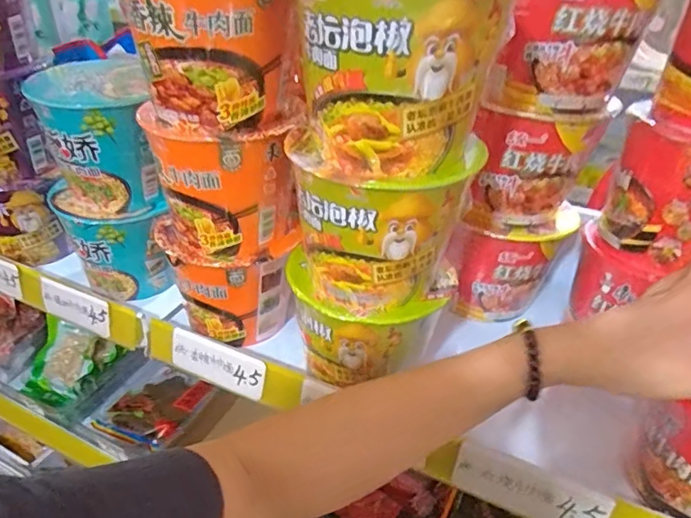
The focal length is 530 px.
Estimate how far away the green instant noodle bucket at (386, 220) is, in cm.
39.0
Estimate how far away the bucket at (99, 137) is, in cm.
50.4
